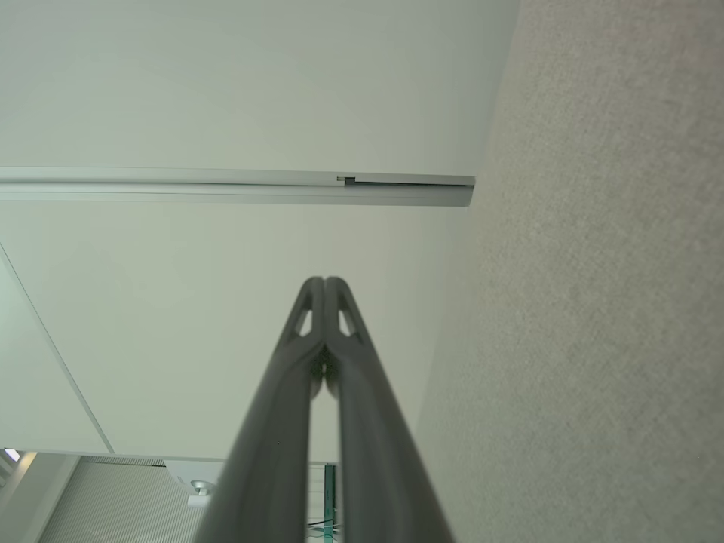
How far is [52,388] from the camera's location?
1015 mm

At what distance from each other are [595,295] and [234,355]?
3.073 ft

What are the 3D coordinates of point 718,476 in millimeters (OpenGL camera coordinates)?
(129, -74, -137)

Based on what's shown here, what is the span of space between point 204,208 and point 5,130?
1.252 feet

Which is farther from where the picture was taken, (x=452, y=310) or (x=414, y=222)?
(x=414, y=222)

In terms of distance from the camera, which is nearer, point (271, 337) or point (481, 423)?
point (481, 423)

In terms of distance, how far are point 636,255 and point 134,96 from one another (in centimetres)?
72.4

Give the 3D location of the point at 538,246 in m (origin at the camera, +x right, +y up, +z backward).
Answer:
(0.117, 0.017, -0.258)

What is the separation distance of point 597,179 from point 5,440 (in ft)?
5.694

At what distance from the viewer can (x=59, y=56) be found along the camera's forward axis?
1.781 feet

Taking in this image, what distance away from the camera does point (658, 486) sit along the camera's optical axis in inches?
6.38

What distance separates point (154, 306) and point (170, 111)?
484mm

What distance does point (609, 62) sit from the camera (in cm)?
19.3

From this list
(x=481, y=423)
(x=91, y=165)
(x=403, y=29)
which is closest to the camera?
(x=481, y=423)

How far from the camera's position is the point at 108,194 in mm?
689

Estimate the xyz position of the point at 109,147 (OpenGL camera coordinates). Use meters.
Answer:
(-0.470, 0.232, -0.639)

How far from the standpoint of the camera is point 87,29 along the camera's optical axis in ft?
1.727

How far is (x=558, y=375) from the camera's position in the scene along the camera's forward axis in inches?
9.11

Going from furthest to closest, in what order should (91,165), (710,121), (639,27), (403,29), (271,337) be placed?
(271,337)
(91,165)
(403,29)
(639,27)
(710,121)

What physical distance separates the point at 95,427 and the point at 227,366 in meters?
0.598

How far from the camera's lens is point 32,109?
586mm

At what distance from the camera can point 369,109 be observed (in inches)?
24.92
